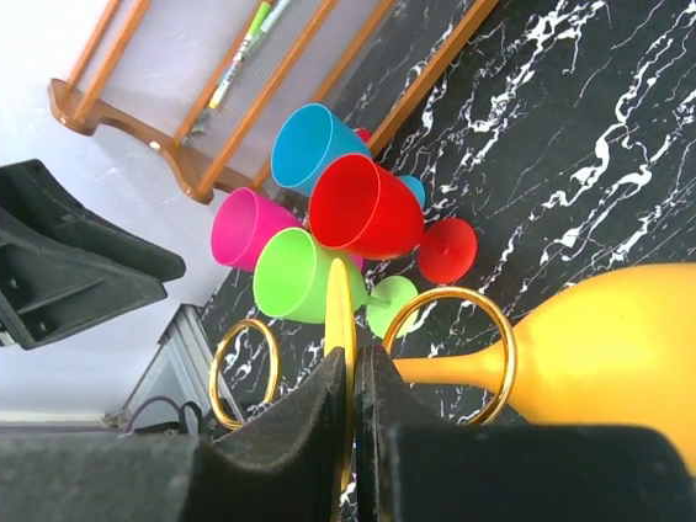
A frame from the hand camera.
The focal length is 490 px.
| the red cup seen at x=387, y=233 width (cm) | 10.3 |
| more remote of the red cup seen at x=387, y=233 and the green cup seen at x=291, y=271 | green cup |
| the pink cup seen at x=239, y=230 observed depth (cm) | 54.1 |
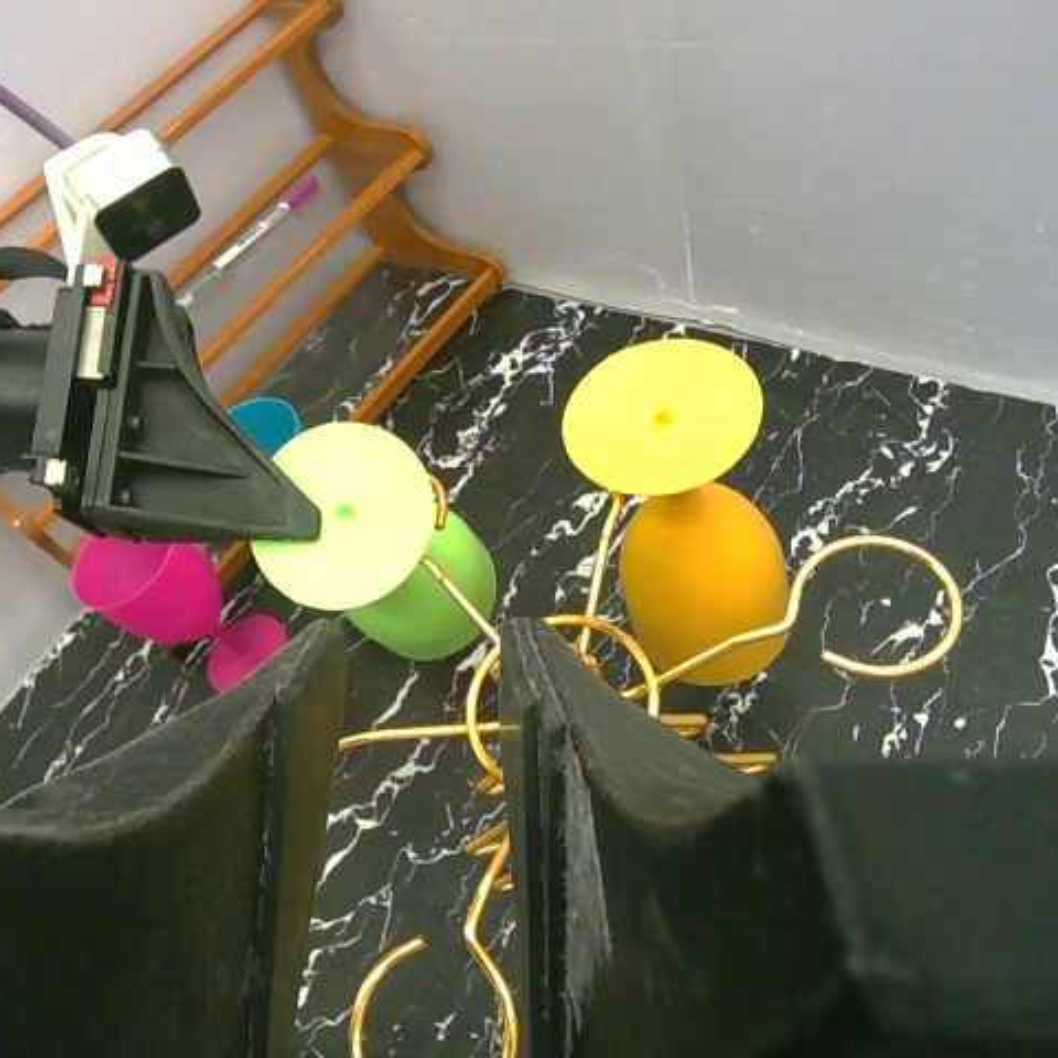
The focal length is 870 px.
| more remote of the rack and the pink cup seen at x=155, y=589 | rack |
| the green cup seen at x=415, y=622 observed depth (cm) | 44.4 |
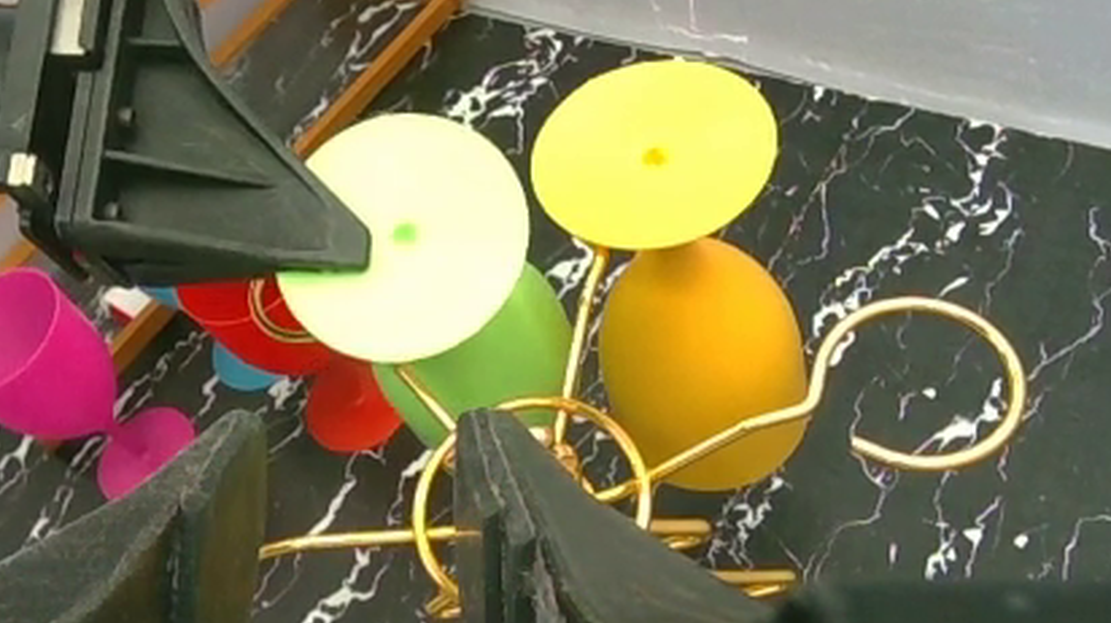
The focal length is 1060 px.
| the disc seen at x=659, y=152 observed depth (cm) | 32.4 |
